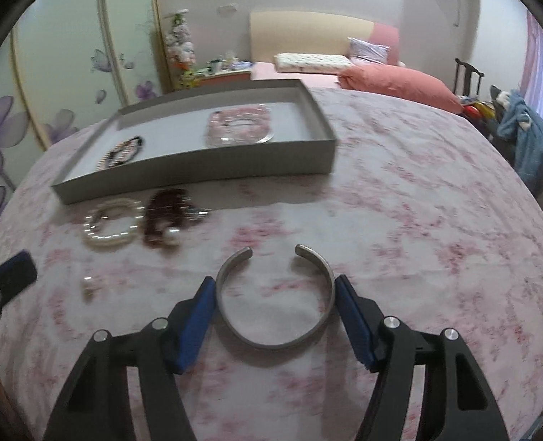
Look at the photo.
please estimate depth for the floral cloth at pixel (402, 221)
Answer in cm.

15.1 cm

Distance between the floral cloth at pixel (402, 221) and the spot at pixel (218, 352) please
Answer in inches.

6.2 in

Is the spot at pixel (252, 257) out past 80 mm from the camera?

yep

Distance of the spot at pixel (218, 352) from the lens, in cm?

10.1 cm

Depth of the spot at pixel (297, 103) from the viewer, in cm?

29.3 cm

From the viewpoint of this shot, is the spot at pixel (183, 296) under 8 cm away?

nope

